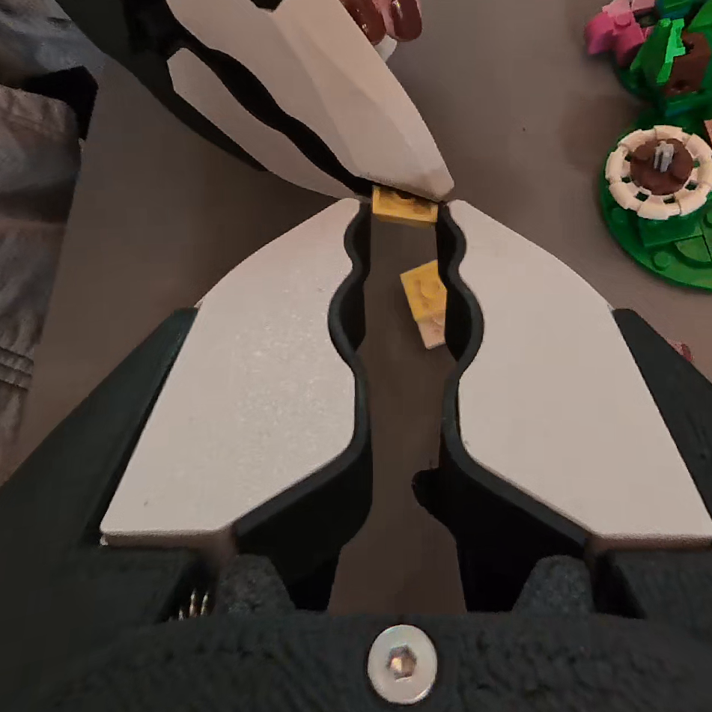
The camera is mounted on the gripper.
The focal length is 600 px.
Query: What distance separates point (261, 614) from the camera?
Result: 5.9 centimeters.
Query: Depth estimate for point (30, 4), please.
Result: 28.4 centimeters.
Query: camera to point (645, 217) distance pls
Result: 15.2 centimeters.
